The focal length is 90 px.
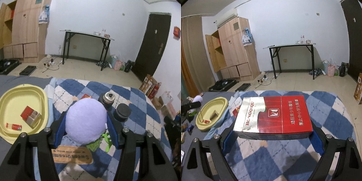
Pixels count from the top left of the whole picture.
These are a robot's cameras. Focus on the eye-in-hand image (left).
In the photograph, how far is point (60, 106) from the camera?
1.121 ft

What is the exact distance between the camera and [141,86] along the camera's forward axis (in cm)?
144.9

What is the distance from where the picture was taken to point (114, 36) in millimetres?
1717

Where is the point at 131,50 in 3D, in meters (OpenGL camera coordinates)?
(1.134, 1.085, -1.974)

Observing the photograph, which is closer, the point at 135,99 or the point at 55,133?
the point at 55,133

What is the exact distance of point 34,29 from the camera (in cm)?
104.9

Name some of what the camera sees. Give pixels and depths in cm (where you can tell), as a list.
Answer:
- small red pack (14, 126)
- black round container (122, 112): 32.5 cm
- grey bedsheet (3, 82)
- lilac plush ball (86, 120): 8.7 cm
- silver lid (108, 99): 32.2 cm
- tan label (71, 154): 21.3 cm

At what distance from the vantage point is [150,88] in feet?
4.030

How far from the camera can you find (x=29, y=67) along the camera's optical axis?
49.34 inches

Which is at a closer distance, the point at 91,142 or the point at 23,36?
the point at 91,142

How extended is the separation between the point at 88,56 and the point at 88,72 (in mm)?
639

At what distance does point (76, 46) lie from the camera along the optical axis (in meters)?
1.816

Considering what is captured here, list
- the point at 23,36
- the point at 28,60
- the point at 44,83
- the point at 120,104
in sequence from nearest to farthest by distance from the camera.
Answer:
1. the point at 120,104
2. the point at 44,83
3. the point at 23,36
4. the point at 28,60

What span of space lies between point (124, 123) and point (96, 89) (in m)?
0.229

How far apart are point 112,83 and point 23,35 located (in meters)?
2.048

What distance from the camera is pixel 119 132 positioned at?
0.072 m

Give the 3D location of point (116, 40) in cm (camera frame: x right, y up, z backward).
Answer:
(64.6, 122.6, -178.7)

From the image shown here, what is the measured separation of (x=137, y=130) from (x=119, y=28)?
7.005 ft
